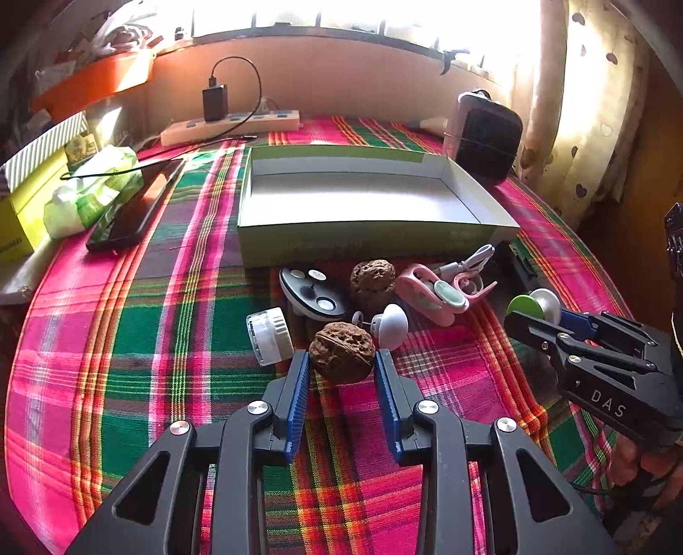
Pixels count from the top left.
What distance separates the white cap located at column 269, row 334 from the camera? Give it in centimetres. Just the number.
11.7
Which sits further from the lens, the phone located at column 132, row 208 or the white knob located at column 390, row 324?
phone
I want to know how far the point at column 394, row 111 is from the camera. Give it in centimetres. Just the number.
50.9
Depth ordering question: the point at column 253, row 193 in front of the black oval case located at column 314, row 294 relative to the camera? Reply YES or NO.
NO
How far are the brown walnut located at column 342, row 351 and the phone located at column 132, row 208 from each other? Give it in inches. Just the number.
10.1
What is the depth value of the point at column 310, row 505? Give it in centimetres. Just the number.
8.9
